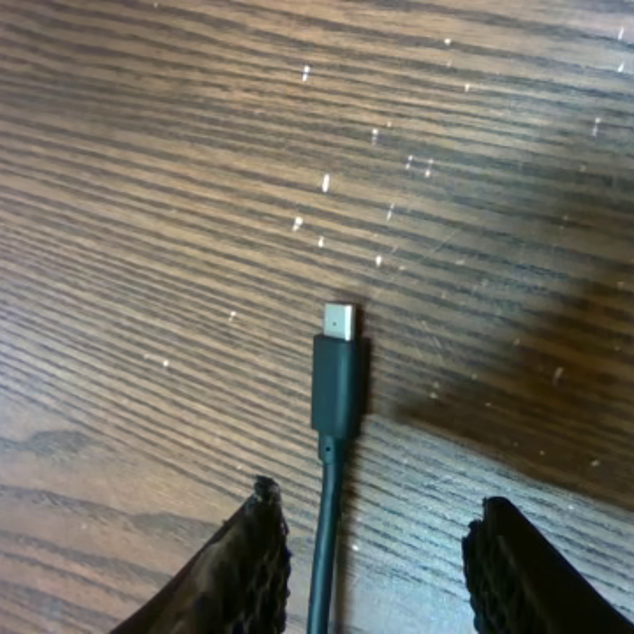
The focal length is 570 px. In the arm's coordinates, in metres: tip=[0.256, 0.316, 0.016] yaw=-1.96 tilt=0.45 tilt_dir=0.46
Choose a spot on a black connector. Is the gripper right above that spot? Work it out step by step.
Black connector: at (337, 346)
Going straight down, the gripper lands at: (435, 465)
Offset right in the picture ≈ -0.020 m
Offset up in the picture ≈ 0.024 m
Picture right, in the arm's axes = (cos(yaw), sin(yaw)) = (cos(-1.96), sin(-1.96)) = (-0.379, -0.925)
Picture up, in the arm's axes = (-sin(yaw), cos(yaw)) = (0.925, -0.379)
Move = offset right · picture right + offset up · picture up = -0.020 · (-0.379, -0.925) + 0.024 · (0.925, -0.379) = (0.030, 0.009) m
Target = tip + move = (0.256, 0.316) + (0.030, 0.009) = (0.286, 0.325) m
Distance to move = √(0.030² + 0.009²) = 0.031 m
Lined up (within 0.02 m)? 0.031 ≥ 0.02, so no
